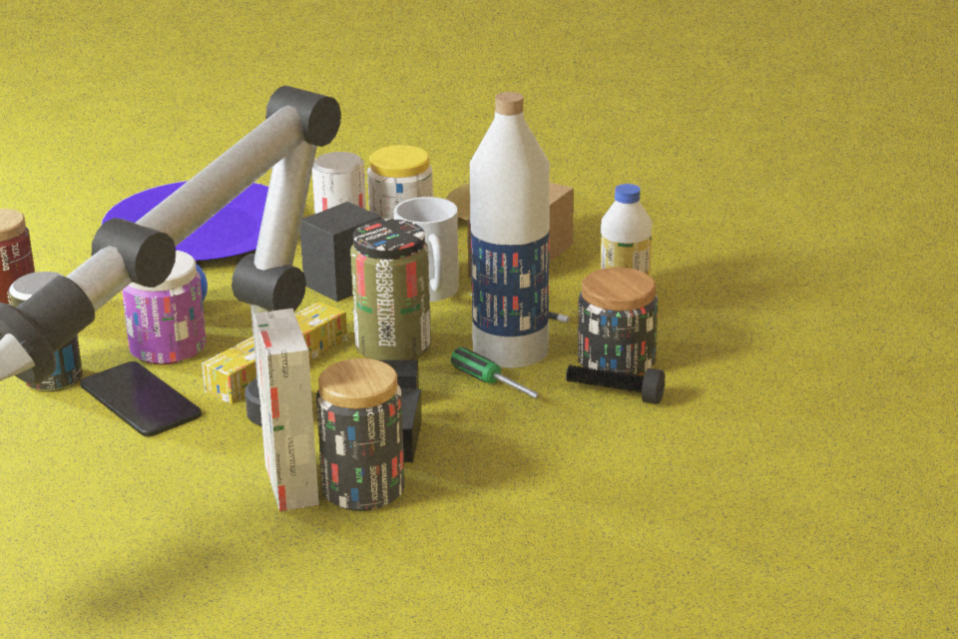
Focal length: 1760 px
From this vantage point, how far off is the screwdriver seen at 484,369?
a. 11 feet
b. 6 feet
b.
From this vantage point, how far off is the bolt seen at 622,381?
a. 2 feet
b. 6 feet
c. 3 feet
b.
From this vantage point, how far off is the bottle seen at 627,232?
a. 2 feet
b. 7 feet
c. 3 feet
b.
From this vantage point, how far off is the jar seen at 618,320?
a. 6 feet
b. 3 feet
a.
